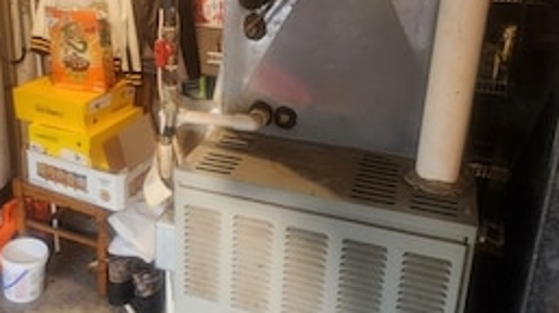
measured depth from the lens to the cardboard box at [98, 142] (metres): 2.44
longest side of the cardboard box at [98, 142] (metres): 0.44
